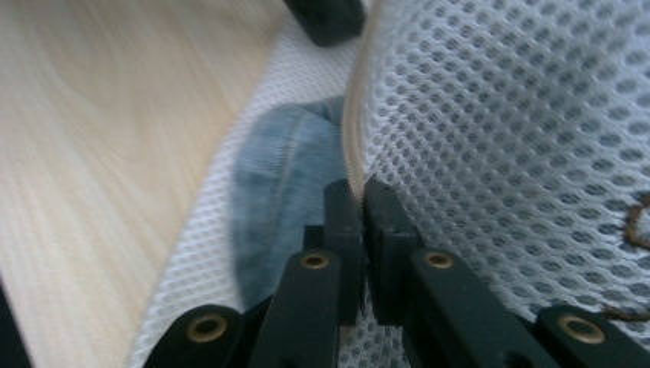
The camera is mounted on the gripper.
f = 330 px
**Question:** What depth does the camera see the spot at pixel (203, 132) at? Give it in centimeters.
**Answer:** 15.2 cm

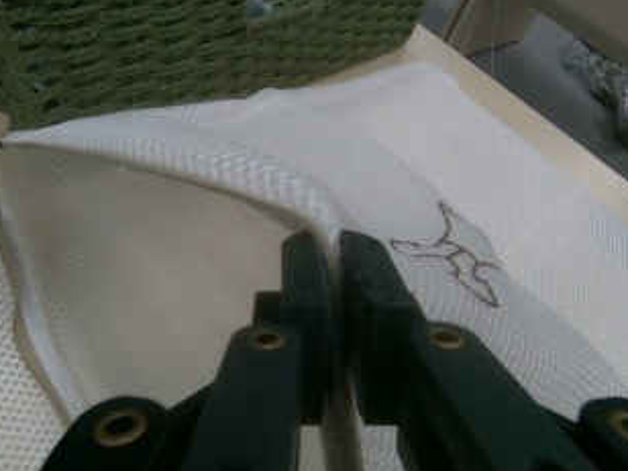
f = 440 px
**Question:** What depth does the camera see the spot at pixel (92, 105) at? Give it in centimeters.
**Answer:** 25.4 cm

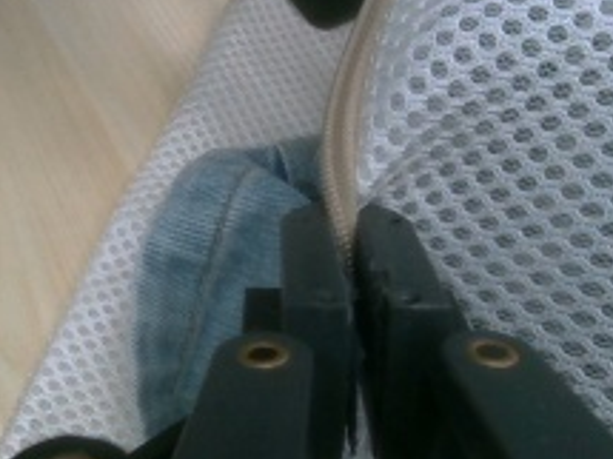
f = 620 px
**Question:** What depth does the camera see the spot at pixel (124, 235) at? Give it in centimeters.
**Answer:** 17.0 cm

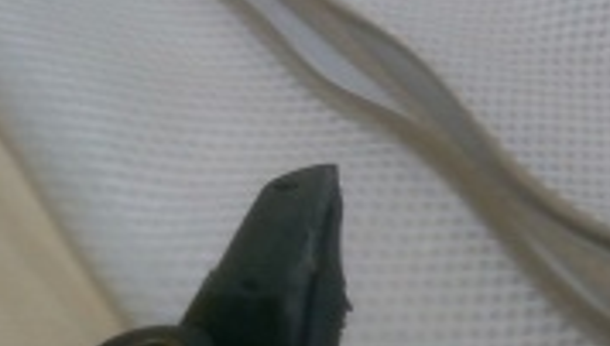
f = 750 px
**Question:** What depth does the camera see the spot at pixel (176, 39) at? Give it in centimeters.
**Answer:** 21.3 cm

